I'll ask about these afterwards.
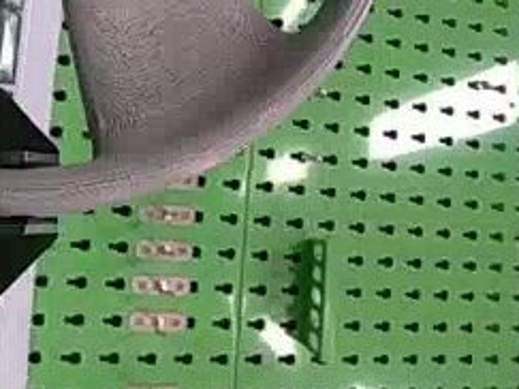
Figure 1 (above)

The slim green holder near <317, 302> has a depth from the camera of 25.1 inches.
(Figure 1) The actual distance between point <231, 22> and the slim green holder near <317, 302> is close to 20.8 inches.
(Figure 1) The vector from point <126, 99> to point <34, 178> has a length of 1.6 inches.
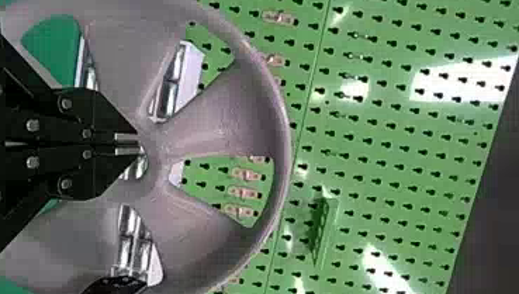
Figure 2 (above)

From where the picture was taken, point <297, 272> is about 33.1 inches away.
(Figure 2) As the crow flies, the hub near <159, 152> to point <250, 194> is 21.8 inches.
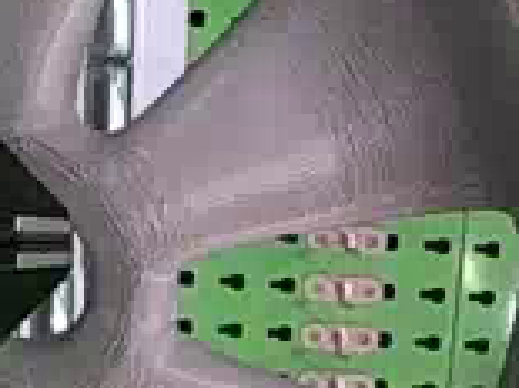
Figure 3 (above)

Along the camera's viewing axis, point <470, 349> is 27.6 inches out.
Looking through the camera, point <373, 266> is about 27.6 inches away.
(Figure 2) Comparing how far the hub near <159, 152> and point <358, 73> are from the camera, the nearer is the hub near <159, 152>.
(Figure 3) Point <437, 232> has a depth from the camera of 27.2 inches.
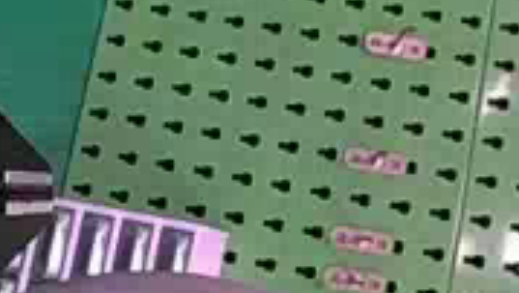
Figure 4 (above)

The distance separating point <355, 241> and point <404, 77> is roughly 8.5 inches.
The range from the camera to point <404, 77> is 30.9 inches.
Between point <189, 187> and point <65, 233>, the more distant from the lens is point <189, 187>.
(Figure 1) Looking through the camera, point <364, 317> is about 27.7 inches away.
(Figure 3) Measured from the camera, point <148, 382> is 7.8 inches away.
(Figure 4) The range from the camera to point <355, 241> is 29.7 inches.
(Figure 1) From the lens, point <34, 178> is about 4.8 inches away.
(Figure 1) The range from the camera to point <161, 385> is 24.6 inches.
